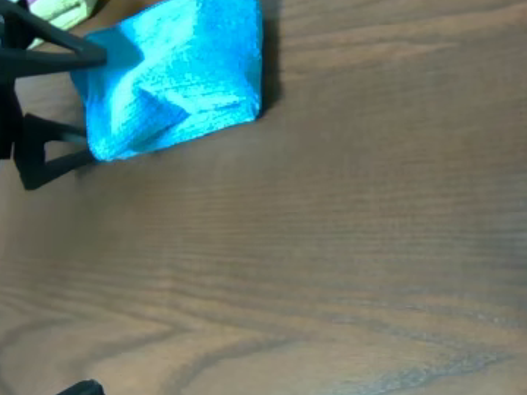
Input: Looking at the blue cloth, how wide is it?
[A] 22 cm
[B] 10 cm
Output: B
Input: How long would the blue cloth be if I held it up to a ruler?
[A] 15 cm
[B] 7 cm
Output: A
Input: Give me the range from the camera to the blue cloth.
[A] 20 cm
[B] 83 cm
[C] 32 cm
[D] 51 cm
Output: C
